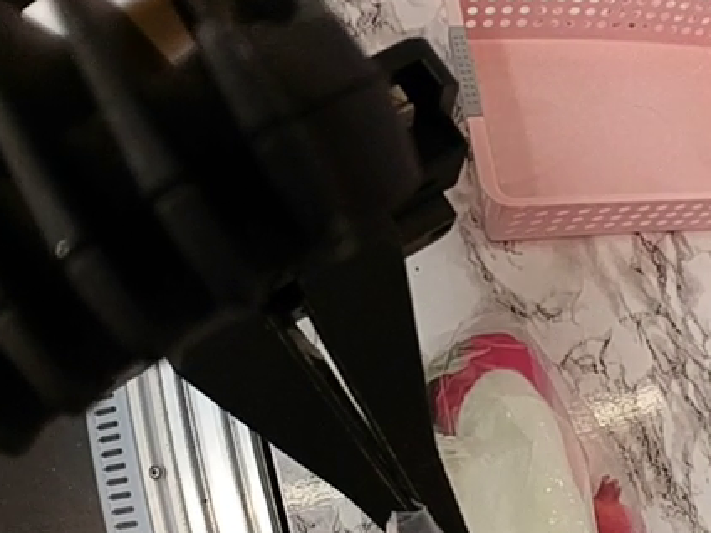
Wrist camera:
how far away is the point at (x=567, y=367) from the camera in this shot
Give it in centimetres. 38.2 centimetres.
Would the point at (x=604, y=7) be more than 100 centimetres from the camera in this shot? Nope.
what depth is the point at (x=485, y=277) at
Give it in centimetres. 40.7 centimetres.
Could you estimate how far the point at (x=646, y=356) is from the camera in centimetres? 37.9 centimetres.
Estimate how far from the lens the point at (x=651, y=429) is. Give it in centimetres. 36.2 centimetres.
